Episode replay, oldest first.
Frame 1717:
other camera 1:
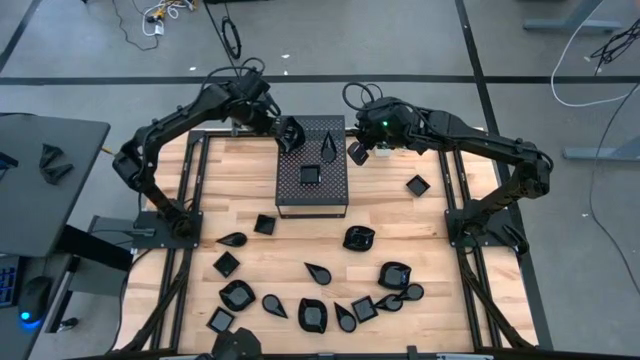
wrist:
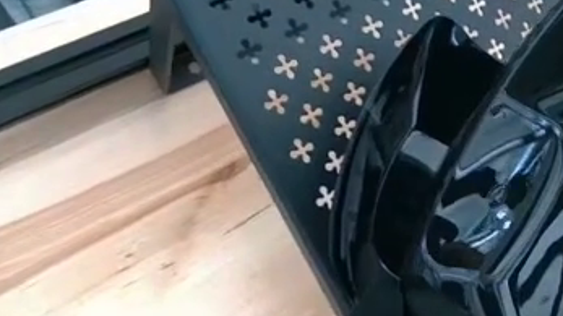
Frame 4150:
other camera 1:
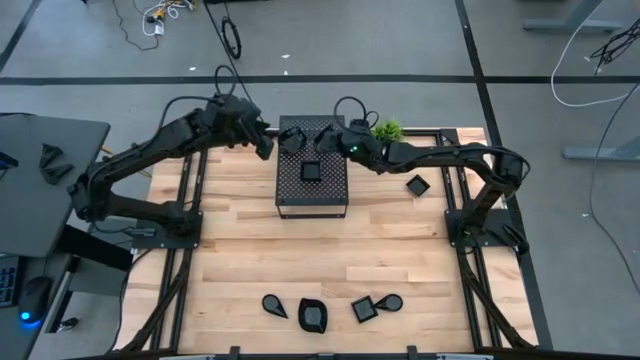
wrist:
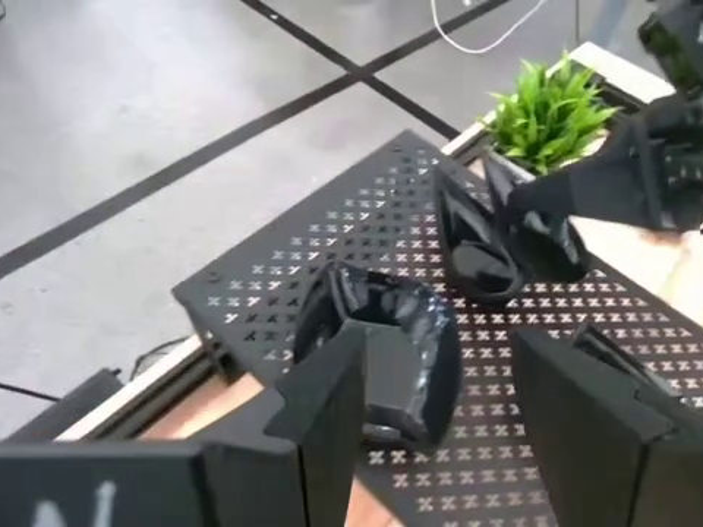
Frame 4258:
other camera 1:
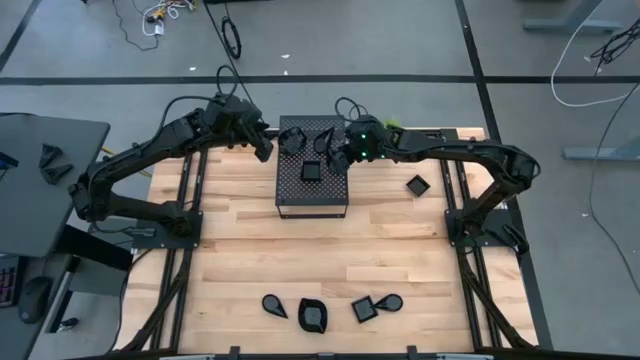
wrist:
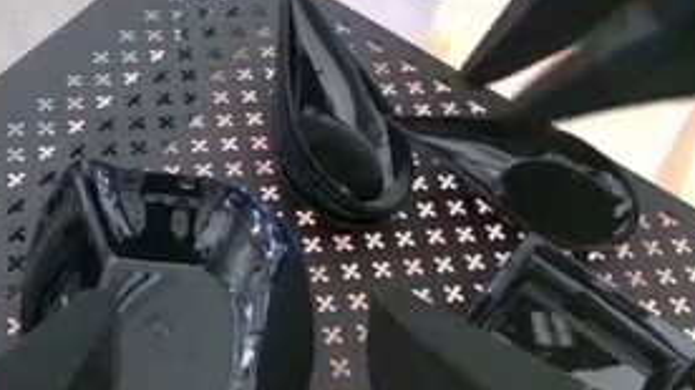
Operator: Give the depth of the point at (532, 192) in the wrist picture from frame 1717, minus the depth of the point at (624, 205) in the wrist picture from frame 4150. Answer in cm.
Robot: -10.9
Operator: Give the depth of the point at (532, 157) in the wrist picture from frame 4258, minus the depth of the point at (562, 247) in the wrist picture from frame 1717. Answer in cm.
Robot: 19.8
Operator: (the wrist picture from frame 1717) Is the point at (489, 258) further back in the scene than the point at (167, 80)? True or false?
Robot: False
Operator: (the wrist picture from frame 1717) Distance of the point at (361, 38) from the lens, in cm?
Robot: 16.7
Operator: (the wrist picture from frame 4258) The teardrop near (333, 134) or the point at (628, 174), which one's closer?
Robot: teardrop near (333, 134)
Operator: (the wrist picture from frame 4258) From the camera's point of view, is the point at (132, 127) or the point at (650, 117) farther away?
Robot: point at (650, 117)
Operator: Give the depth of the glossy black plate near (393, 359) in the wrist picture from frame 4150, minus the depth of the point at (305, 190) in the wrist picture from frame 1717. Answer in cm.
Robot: 9.8
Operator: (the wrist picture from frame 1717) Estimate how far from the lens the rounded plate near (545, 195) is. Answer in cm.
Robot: 12.7
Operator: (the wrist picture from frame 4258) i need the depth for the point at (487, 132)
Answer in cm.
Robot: 32.9
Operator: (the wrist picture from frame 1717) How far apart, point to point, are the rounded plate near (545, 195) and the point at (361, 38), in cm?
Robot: 7.4
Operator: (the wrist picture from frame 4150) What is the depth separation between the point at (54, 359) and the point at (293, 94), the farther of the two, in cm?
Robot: 66.7
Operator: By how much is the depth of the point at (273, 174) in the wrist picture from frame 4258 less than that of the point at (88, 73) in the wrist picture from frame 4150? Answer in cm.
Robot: 163.6
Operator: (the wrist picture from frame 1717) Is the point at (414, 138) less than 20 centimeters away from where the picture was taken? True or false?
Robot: True
